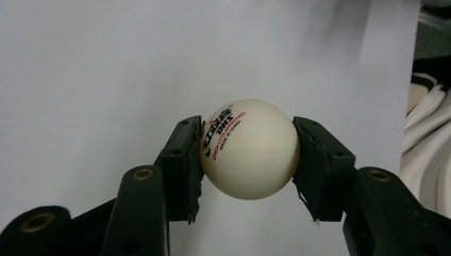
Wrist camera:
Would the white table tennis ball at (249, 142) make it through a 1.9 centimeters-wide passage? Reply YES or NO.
NO

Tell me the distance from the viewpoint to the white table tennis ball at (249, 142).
0.071 meters

